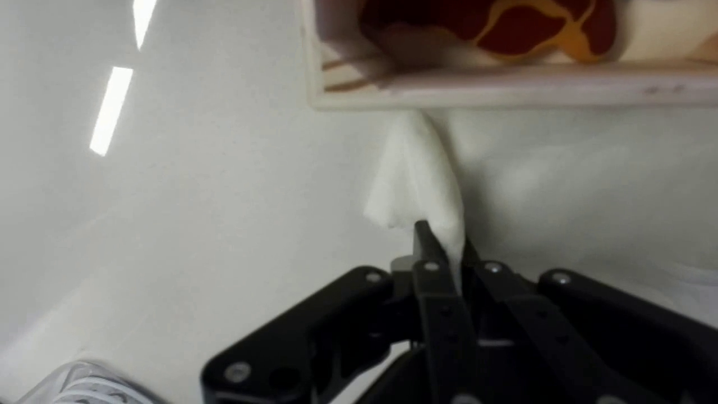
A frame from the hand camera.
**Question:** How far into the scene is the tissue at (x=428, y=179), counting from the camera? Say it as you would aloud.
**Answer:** sixteen centimetres

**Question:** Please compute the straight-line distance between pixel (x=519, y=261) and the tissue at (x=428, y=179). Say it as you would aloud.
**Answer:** six centimetres

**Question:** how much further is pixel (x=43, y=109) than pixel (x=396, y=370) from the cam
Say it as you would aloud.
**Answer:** ten centimetres

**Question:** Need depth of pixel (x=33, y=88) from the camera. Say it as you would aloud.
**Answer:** nineteen centimetres

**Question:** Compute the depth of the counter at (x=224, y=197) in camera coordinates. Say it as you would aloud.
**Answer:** nineteen centimetres

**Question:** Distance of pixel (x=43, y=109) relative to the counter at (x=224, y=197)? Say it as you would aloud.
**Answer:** nine centimetres

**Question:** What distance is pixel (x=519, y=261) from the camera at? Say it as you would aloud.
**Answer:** eighteen centimetres

